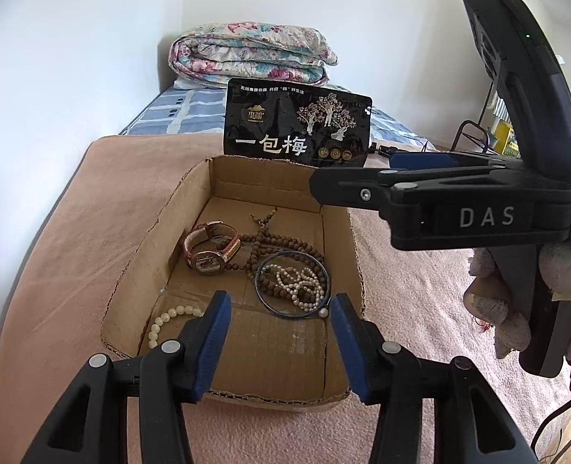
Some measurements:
Query: What's the as-the-crow-flies distance from the surface at (281, 292) to the surface at (271, 410)?
Result: 106mm
Query: Locate a folded floral quilt and estimate the distance from the camera (millimetres).
Result: (248, 55), 887mm
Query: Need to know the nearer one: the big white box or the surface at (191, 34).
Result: not in frame
Query: Give a pixel on the black snack pouch, and its distance along the optical axis in millimetres.
Result: (299, 129), 376mm
